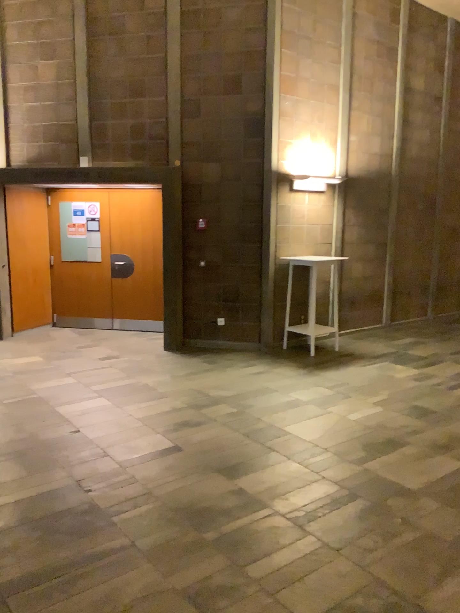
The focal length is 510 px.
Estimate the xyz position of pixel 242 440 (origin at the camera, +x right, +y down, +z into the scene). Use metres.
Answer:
(0.09, 1.01, 3.64)

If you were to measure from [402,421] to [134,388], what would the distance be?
2.39 meters

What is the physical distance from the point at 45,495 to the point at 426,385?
140 inches

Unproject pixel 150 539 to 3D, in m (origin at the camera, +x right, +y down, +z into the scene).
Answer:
(-0.38, 1.17, 2.48)

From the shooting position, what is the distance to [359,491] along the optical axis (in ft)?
9.72

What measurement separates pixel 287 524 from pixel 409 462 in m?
1.13

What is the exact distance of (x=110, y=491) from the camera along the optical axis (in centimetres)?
292

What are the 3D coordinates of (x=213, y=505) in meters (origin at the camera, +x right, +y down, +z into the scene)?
(-0.09, 1.13, 2.79)

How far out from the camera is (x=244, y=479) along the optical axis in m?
3.09

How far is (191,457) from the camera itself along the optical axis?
3365mm

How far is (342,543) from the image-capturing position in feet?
8.11

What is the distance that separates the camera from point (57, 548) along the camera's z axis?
240 cm

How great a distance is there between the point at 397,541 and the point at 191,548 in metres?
1.01

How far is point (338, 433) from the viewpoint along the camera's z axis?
3781 mm

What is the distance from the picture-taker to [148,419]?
4020mm

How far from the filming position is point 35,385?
15.8ft
